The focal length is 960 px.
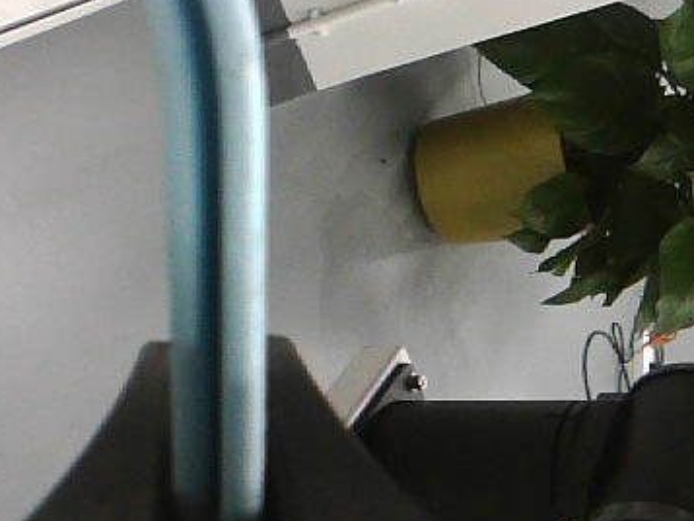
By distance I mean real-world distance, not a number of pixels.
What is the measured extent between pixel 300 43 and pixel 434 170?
18.22 inches

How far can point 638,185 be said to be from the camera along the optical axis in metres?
1.560

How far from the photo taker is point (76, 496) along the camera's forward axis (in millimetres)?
85

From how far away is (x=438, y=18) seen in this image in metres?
1.294

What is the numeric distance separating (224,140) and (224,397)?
0.025 meters

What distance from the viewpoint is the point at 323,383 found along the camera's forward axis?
1.555 metres

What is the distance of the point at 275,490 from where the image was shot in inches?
3.69

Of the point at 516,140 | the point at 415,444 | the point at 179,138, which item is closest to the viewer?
the point at 179,138

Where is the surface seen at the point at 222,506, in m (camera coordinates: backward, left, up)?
(-0.096, 0.012, -0.024)

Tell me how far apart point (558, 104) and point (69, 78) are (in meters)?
0.754

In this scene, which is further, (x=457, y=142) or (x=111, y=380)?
(x=457, y=142)

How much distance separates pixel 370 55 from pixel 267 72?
0.521ft

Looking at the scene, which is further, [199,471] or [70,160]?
[70,160]

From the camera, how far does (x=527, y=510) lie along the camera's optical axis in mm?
385

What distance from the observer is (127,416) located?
0.330ft

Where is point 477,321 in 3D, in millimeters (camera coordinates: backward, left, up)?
(-1977, -251, -119)

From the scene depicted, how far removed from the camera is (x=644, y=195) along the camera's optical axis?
1563 millimetres

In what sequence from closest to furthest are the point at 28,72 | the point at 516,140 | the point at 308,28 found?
1. the point at 28,72
2. the point at 308,28
3. the point at 516,140

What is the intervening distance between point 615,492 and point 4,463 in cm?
85.1

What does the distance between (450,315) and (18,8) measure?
3.796 feet

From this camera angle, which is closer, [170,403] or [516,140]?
[170,403]

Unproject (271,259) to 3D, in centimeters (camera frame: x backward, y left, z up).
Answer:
(-146.5, 11.5, 0.0)

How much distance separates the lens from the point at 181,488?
9.6 centimetres
